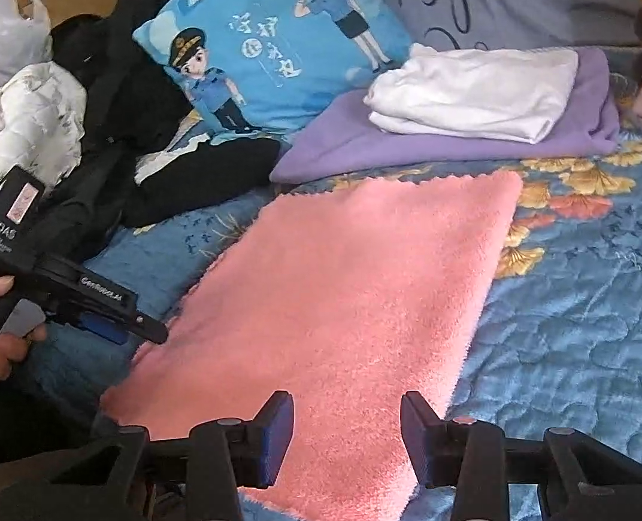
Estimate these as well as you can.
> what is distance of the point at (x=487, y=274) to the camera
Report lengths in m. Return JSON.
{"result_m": 0.27}
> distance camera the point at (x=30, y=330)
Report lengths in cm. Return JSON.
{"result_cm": 29}
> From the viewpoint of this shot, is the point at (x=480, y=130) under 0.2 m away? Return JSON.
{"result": false}
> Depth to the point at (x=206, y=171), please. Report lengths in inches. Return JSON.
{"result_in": 27}
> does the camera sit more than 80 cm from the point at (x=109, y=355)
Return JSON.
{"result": false}
